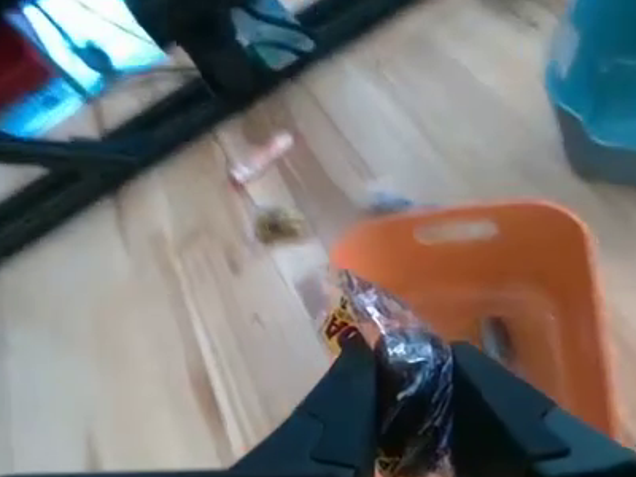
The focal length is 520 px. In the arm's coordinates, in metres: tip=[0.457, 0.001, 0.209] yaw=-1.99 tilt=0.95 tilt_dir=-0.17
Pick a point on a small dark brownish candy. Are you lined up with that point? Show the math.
Small dark brownish candy: pixel (398, 368)
Spot straight below the gripper: (415, 364)
Gap right in the image ~ 0.001 m
Gap up in the image ~ -0.006 m
Image right, in the arm's axes = (cos(yaw), sin(yaw)) = (cos(-1.99), sin(-1.99)) = (-0.407, -0.913)
Image up, in the arm's axes = (-sin(yaw), cos(yaw)) = (0.913, -0.407)
Move = gap right * image right + gap up * image up = 0.001 * (-0.407, -0.913) + (-0.006) * (0.913, -0.407) = (-0.006, 0.002) m
Target = tip + move = (0.457, 0.001) + (-0.006, 0.002) = (0.451, 0.003) m
Length of the move = sqrt((-0.006)**2 + 0.002**2) = 0.006 m
Lined up (within 0.02 m)? 0.006 < 0.02, so yes
